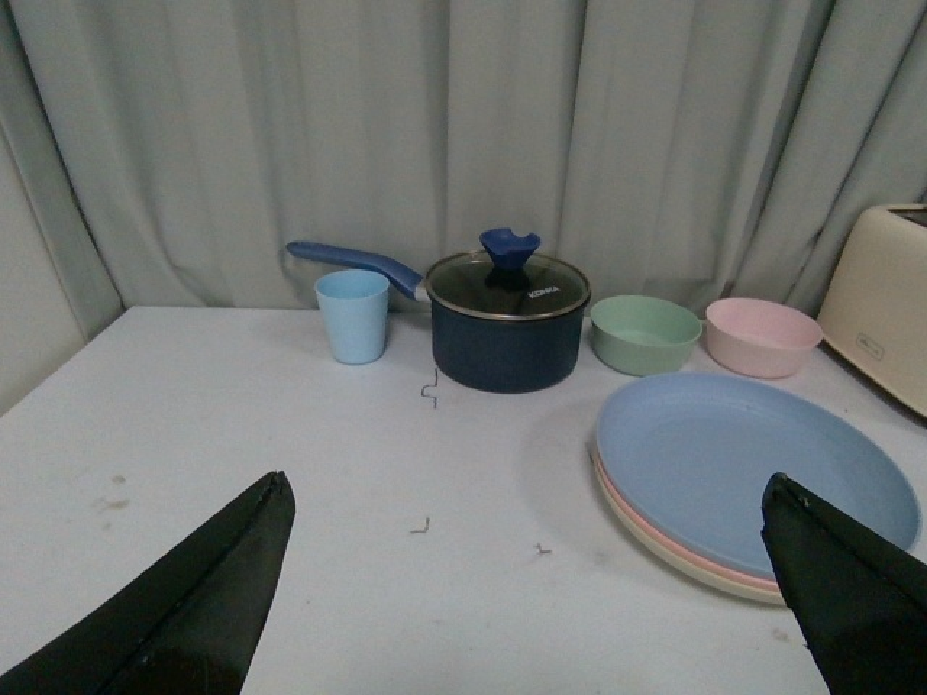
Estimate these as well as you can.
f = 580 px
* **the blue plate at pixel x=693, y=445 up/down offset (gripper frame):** Down 24.3 cm
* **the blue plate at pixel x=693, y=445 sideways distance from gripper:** Right 18.8 cm
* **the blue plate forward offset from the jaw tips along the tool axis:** 31.0 cm
